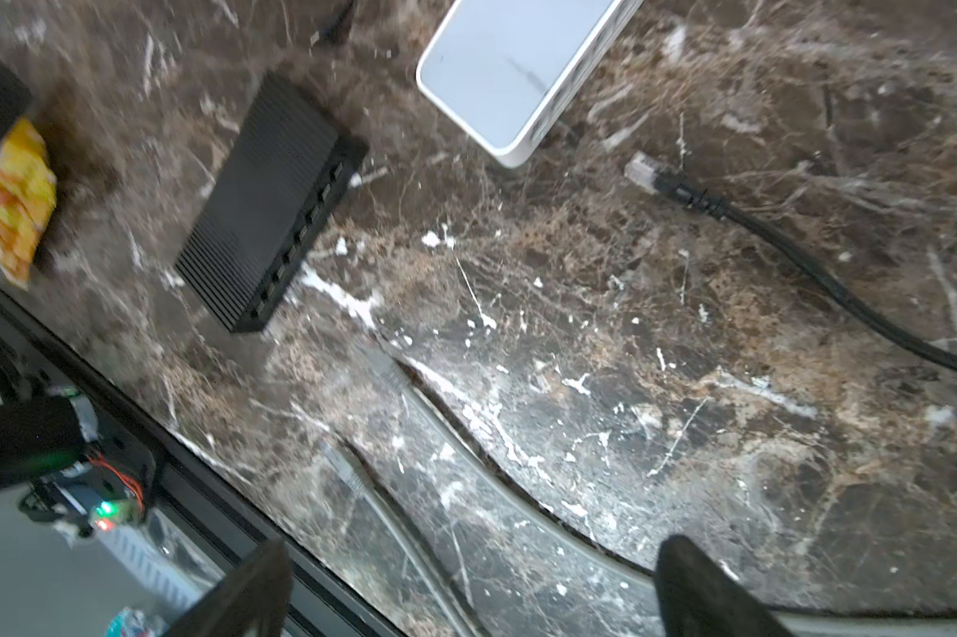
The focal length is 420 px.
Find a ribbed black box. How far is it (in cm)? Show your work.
Pixel: (291, 164)
Opposite edges: (211, 310), (318, 110)
Size in pixels = sqrt((318 - 211)^2 + (310 - 110)^2) = 227 px
Actual size: about 13.7 cm
Distance = focal length * actual size / size in pixels = 420 * 13.7 / 227 = 25.3 cm
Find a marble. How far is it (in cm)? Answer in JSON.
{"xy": [647, 368], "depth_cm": 20.4}
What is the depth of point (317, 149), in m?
0.234
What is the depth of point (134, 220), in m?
0.333
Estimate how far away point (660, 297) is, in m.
0.200
